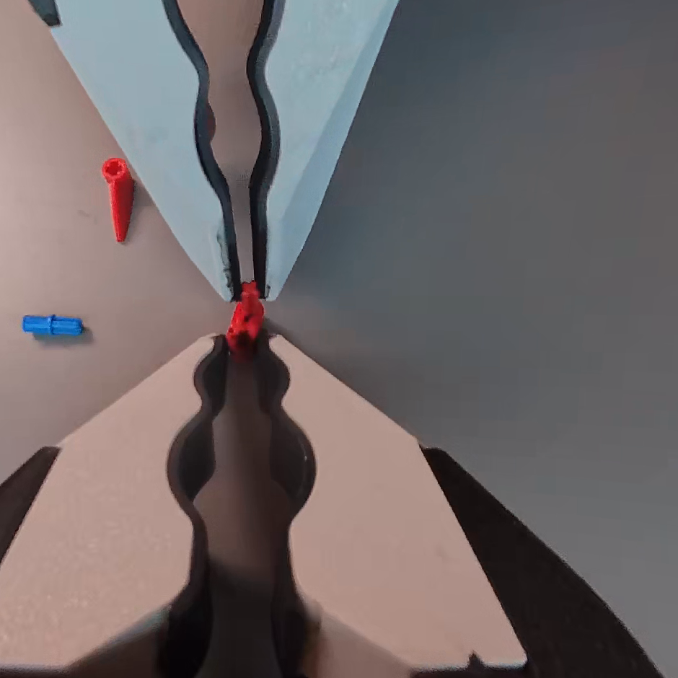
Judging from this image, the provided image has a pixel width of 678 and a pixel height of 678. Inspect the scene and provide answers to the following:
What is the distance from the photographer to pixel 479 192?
17.8cm

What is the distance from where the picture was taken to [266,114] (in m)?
0.118

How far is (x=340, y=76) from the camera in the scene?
11.6 cm

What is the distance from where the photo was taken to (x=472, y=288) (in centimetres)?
16.7

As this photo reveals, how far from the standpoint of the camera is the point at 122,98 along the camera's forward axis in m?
0.107

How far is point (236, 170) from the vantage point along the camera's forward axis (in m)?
0.175

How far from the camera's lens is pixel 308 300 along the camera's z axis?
16.2 cm

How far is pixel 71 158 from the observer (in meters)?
0.173

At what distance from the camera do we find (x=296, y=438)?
9.9 cm
